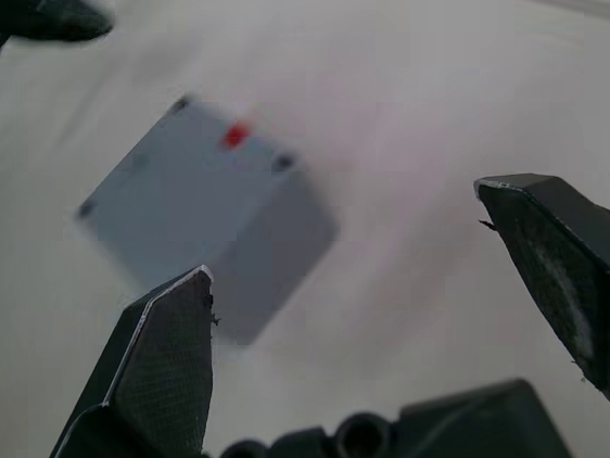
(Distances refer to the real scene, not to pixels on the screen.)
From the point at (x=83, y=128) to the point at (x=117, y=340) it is 22 centimeters.
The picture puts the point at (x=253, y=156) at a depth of 15 centimeters.
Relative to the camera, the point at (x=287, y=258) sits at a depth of 17 centimeters.
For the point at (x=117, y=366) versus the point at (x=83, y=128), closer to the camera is the point at (x=117, y=366).
